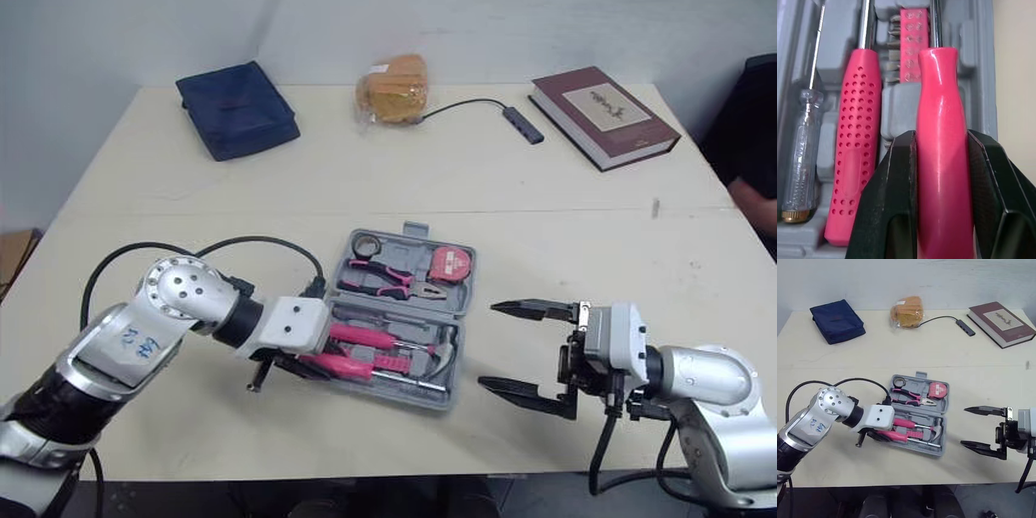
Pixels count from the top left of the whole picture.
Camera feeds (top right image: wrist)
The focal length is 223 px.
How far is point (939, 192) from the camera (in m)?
0.08
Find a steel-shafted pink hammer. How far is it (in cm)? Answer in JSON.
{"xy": [942, 99], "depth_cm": 9.0}
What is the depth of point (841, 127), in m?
0.11
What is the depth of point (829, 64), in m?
0.12
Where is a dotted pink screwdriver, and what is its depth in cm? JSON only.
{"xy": [853, 144], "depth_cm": 10.6}
